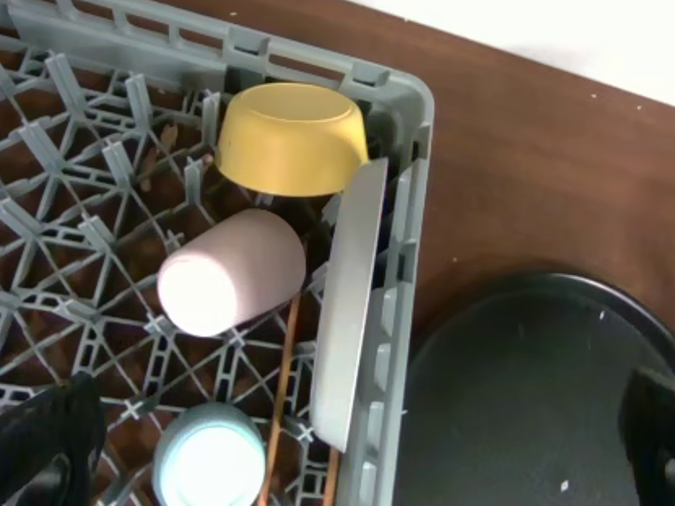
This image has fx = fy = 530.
- how far the pink cup at (x=231, y=272) from the bowl at (x=291, y=139)
- approximately 100 mm
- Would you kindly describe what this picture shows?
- A grey plastic dish rack on a brown wooden surface holds a yellow bowl-like item, a pink cup, a pale blue round item and a knife-like blade, with a round black item beside the rack.
- Tell me the width of the pink cup at (x=231, y=272) in the real world.
- approximately 66 mm
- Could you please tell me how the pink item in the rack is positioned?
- The pink item is lying on its side.
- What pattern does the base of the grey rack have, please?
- An open criss-cross lattice
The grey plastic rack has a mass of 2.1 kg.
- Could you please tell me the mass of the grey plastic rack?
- The grey plastic rack has a mass of 2.1 kg.
- Tell me how long the object at (x=352, y=303) is, end to end.
- approximately 155 mm
- What depth would a depth sensor at the camera report for the pink cup at (x=231, y=272)?
- approximately 331 mm
